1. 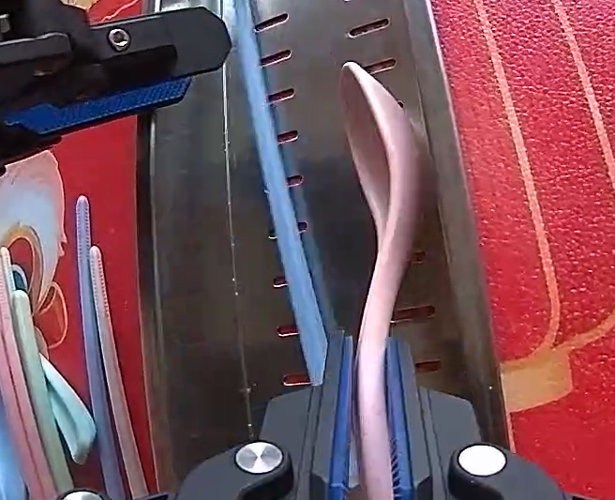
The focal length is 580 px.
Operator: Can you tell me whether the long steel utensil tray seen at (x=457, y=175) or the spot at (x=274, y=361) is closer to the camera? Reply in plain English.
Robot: Comparing how far the long steel utensil tray seen at (x=457, y=175) and the spot at (x=274, y=361) are from the camera, the nearer is the long steel utensil tray seen at (x=457, y=175).
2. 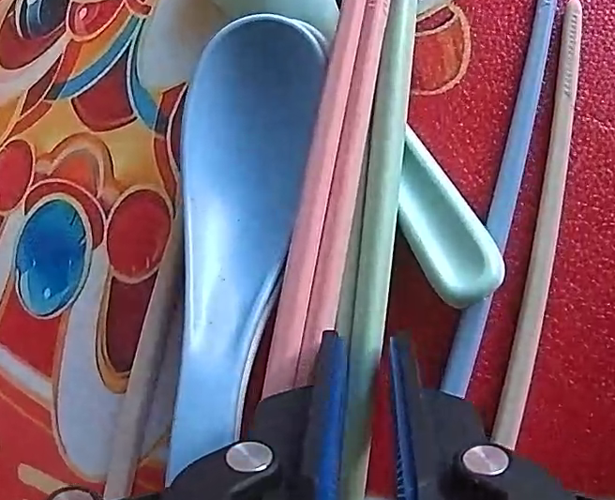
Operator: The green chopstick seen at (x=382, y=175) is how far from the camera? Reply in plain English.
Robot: The green chopstick seen at (x=382, y=175) lies at roughly 128 millimetres from the camera.
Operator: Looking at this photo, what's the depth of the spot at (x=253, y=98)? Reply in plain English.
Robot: The scene depth at the spot at (x=253, y=98) is 138 millimetres.
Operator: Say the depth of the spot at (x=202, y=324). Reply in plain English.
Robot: The camera sees the spot at (x=202, y=324) at a depth of 131 millimetres.
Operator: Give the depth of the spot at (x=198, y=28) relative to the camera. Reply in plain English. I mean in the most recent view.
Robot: The spot at (x=198, y=28) has a depth from the camera of 172 millimetres.
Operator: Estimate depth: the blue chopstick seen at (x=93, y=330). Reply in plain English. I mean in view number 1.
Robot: The z-distance from the camera to the blue chopstick seen at (x=93, y=330) is 223 millimetres.
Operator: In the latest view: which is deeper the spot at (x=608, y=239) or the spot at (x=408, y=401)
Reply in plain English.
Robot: Out of the spot at (x=608, y=239) and the spot at (x=408, y=401), the one further from the camera is the spot at (x=608, y=239).
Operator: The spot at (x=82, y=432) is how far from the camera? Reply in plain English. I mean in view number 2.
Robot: Seen from the camera, the spot at (x=82, y=432) lies at a depth of 169 millimetres.
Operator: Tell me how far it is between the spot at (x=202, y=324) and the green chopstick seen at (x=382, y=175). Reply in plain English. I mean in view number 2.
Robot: Taking depth into account, the spot at (x=202, y=324) and the green chopstick seen at (x=382, y=175) are 53 millimetres apart.
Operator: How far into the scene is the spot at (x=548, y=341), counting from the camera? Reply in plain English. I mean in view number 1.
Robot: The range from the camera to the spot at (x=548, y=341) is 148 millimetres.
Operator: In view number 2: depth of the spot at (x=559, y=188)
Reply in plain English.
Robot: The range from the camera to the spot at (x=559, y=188) is 128 millimetres.
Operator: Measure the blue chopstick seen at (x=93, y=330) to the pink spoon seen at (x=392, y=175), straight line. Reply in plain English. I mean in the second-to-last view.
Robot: Measured point to point, the blue chopstick seen at (x=93, y=330) and the pink spoon seen at (x=392, y=175) are 150 millimetres apart.
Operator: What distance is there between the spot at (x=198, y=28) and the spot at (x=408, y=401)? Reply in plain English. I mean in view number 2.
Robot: A string stretched from the spot at (x=198, y=28) to the spot at (x=408, y=401) would measure 132 millimetres.
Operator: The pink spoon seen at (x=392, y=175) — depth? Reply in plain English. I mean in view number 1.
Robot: Along the camera's viewing axis, the pink spoon seen at (x=392, y=175) is 131 millimetres out.
